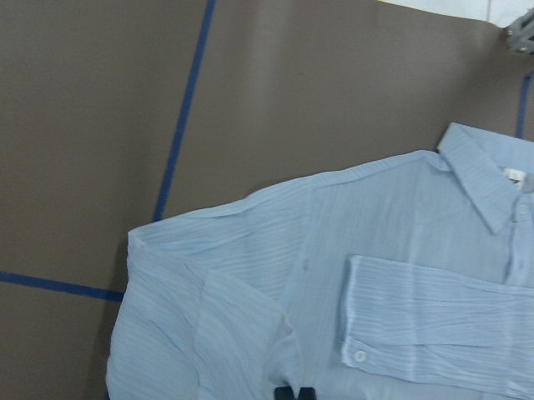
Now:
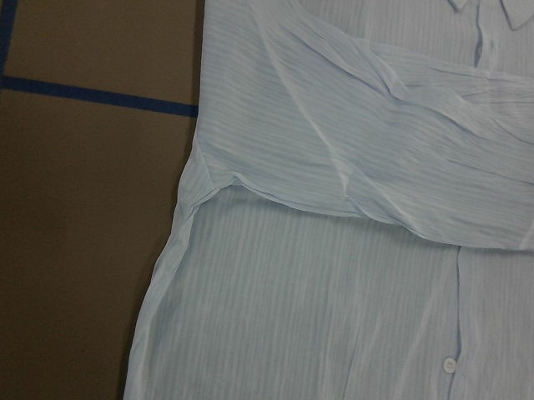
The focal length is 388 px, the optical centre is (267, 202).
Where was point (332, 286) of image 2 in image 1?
out of view
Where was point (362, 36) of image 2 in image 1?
[407, 259]
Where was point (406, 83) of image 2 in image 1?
[441, 299]
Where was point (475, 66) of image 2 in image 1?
[503, 283]
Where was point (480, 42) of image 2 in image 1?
[510, 262]
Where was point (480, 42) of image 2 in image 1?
[510, 261]
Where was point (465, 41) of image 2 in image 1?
[497, 261]
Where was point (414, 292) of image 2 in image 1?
out of view
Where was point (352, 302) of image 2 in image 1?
out of view
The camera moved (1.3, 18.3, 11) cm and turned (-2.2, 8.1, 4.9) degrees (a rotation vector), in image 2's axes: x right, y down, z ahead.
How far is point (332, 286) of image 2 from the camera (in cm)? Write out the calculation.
Match in image 1: out of view, so can't triangulate
Estimated depth ~ 30.7 cm
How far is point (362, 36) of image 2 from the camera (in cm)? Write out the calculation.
Match in image 1: (407, 259)
Lens distortion: small
With the camera's turn undone = (407, 259) rotated by (2.2, -8.1, -4.9) degrees = (351, 233)
Disparity in y = 233 - 36 = 197 px
Pixels from centre = 233 - 202 = 31 px
Depth = (focal length * move down - pixels from centre * move ahead) / disparity = (388 * 18.3 - 31 * 11) / 197 = (7100.4 - 341) / 197 = 6759.4 / 197 = 34.3 cm
